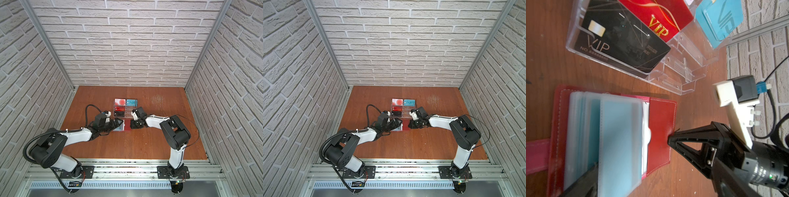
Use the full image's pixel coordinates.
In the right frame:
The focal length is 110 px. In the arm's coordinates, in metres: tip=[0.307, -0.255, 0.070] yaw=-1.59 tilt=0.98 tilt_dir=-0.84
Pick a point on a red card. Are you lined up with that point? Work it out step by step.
Red card: pixel (657, 18)
Going straight down, the gripper lands at: (630, 156)
Error right in the picture: about 0.004 m
Error up in the picture: about 0.136 m
Picture right, in the arm's axes = (cos(yaw), sin(yaw)) = (cos(-1.59), sin(-1.59)) = (-0.019, -1.000)
Picture up, in the arm's axes = (-sin(yaw), cos(yaw)) = (1.000, -0.019)
Move = error right * picture right + error up * picture up = 0.004 * (-0.019, -1.000) + 0.136 * (1.000, -0.019) = (0.136, -0.007) m
Target = tip + move = (0.307, -0.255) + (0.136, -0.007) = (0.443, -0.262) m
Length of the move = sqrt(0.136^2 + (-0.007)^2) = 0.136 m
Lined up (within 0.02 m)? 0.136 >= 0.02, so no
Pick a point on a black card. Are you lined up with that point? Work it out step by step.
Black card: pixel (621, 46)
Going straight down, the gripper lands at: (630, 156)
Error right in the picture: about -0.021 m
Error up in the picture: about 0.106 m
Picture right, in the arm's axes = (cos(yaw), sin(yaw)) = (cos(-1.59), sin(-1.59)) = (-0.019, -1.000)
Picture up, in the arm's axes = (-sin(yaw), cos(yaw)) = (1.000, -0.019)
Move = error right * picture right + error up * picture up = -0.021 * (-0.019, -1.000) + 0.106 * (1.000, -0.019) = (0.106, 0.019) m
Target = tip + move = (0.307, -0.255) + (0.106, 0.019) = (0.413, -0.236) m
Length of the move = sqrt(0.106^2 + 0.019^2) = 0.108 m
Lined up (within 0.02 m)? 0.108 >= 0.02, so no
